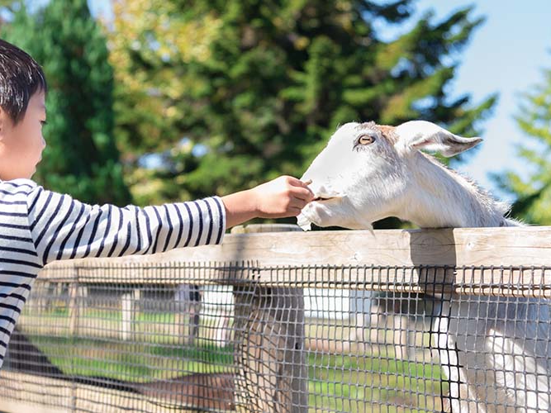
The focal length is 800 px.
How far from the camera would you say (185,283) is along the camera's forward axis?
3.61 meters

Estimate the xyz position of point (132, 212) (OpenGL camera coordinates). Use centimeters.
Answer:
(-33, -1, -183)

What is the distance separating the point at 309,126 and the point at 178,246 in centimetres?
1688

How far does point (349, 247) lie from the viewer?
9.51 ft

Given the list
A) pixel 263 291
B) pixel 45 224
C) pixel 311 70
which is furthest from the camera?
pixel 311 70

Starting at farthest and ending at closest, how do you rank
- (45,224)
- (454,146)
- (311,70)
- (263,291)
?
(311,70) > (263,291) > (454,146) > (45,224)

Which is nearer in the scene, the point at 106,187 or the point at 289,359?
the point at 289,359

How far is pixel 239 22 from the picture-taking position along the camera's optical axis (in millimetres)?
19637

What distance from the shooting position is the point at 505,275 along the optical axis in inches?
96.7

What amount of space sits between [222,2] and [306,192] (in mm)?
18416

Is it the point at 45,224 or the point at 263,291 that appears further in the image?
the point at 263,291

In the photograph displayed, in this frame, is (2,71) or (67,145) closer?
(2,71)

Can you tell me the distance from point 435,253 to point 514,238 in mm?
293

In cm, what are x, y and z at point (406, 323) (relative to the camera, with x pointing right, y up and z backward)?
(47, -42, -289)

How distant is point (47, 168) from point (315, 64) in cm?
677

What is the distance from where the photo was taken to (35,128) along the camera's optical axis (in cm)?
189

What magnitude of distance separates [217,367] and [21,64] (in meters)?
2.22

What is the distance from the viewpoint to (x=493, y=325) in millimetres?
2709

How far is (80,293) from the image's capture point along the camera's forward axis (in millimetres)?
4355

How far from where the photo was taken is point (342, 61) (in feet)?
59.1

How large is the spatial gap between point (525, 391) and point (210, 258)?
5.23 feet

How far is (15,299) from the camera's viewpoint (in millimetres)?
1794

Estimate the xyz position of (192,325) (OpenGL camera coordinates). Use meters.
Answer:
(-0.35, -0.51, -3.42)
